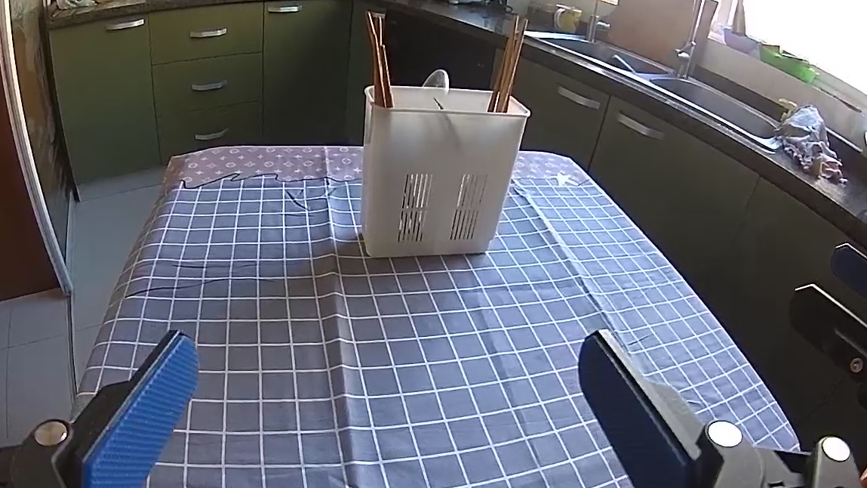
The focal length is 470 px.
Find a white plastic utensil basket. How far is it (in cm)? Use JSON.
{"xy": [438, 158], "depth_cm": 40.4}
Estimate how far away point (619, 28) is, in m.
1.365
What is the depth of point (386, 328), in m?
0.381
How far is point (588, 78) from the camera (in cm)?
101.1
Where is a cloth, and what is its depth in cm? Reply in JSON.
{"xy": [388, 451], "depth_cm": 28.1}
